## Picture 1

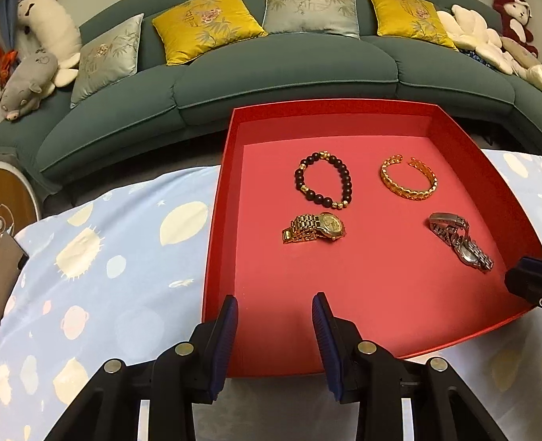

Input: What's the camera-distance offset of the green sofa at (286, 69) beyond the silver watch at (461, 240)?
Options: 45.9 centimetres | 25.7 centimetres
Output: 45.9 centimetres
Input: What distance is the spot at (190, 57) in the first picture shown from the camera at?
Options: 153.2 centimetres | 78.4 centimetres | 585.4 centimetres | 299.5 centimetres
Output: 78.4 centimetres
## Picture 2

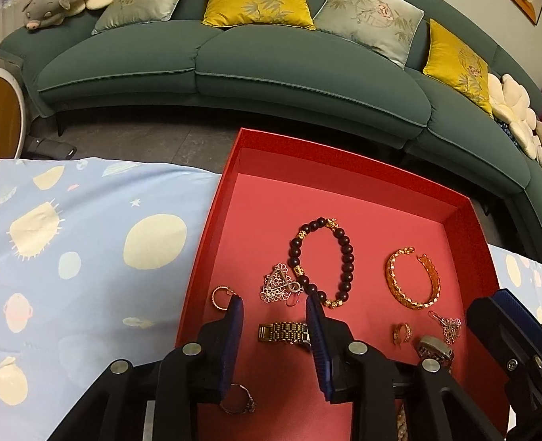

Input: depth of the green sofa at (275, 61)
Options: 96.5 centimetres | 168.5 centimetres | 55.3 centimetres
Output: 55.3 centimetres
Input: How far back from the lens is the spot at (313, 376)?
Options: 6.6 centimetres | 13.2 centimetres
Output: 13.2 centimetres
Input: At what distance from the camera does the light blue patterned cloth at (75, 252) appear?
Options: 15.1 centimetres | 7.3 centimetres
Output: 15.1 centimetres
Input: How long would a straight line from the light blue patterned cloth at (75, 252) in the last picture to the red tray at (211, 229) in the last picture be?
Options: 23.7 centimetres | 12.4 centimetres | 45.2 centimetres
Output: 12.4 centimetres
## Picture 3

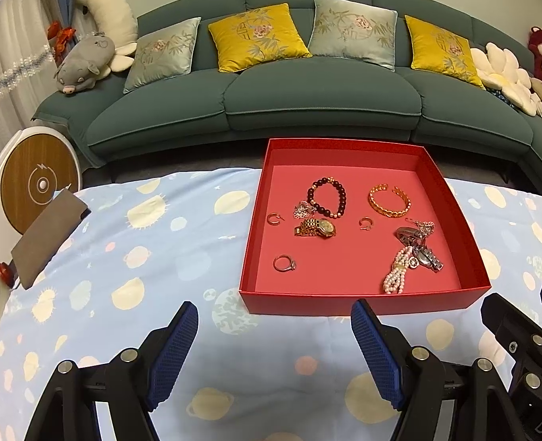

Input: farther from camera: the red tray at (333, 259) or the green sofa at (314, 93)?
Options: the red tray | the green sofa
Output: the green sofa
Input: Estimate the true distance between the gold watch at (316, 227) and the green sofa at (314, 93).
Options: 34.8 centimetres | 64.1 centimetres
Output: 64.1 centimetres
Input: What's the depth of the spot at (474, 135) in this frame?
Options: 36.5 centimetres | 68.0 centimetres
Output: 68.0 centimetres
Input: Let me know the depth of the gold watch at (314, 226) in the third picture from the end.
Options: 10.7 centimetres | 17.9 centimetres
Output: 17.9 centimetres
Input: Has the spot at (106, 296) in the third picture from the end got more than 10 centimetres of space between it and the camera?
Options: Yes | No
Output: Yes
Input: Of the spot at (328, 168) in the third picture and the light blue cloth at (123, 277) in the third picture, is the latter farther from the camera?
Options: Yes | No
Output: No
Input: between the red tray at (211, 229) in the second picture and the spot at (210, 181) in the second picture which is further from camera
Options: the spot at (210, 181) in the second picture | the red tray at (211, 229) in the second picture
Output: the spot at (210, 181) in the second picture
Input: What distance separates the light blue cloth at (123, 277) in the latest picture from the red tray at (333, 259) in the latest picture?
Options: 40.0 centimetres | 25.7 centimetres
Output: 25.7 centimetres
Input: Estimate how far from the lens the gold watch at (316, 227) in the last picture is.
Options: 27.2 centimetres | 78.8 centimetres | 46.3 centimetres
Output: 27.2 centimetres
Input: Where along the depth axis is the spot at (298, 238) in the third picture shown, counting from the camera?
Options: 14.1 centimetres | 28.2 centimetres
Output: 28.2 centimetres
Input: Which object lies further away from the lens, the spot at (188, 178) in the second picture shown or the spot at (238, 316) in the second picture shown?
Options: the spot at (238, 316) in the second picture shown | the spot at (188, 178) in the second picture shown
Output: the spot at (188, 178) in the second picture shown
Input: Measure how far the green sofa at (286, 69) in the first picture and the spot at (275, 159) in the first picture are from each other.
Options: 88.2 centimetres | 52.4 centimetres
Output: 52.4 centimetres
